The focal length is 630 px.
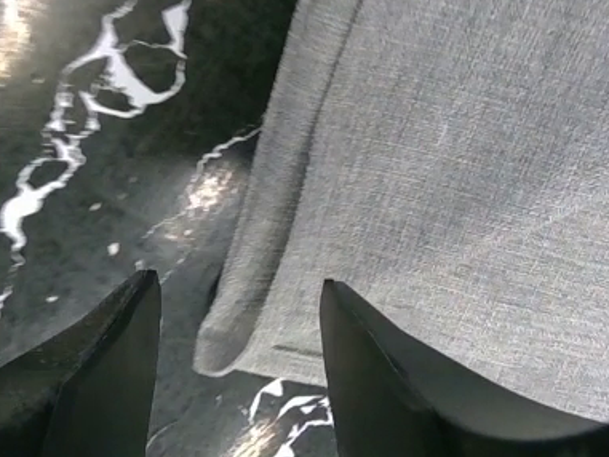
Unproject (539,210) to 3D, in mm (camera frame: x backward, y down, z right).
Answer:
(-188, -5, 67)

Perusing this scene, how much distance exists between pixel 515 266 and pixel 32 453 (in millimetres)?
163

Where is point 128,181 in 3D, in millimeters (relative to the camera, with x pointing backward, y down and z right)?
(-183, -14, -53)

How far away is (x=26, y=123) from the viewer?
0.567 ft

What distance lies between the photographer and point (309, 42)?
16.2cm

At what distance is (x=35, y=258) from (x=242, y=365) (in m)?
0.076

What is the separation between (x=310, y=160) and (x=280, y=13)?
0.134 ft

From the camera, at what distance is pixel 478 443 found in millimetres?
55

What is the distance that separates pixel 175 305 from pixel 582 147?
0.130 m

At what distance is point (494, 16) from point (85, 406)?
134mm

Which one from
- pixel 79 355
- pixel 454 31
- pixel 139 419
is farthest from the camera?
pixel 454 31

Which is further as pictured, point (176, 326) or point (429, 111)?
point (176, 326)

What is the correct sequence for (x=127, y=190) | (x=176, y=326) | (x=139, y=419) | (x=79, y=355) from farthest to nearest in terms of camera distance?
(x=176, y=326) > (x=127, y=190) > (x=139, y=419) > (x=79, y=355)

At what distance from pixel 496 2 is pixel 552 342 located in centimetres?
11.3

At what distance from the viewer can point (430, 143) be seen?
0.176 meters

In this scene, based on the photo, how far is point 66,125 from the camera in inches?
6.83

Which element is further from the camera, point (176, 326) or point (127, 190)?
point (176, 326)

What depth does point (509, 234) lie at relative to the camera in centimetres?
19.1

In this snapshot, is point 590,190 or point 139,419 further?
point 590,190

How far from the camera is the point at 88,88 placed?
0.169 m

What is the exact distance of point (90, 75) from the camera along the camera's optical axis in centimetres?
16.7

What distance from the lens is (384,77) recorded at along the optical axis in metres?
0.166

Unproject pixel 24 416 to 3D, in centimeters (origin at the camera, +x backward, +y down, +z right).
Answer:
(-6.9, 2.1, -3.2)
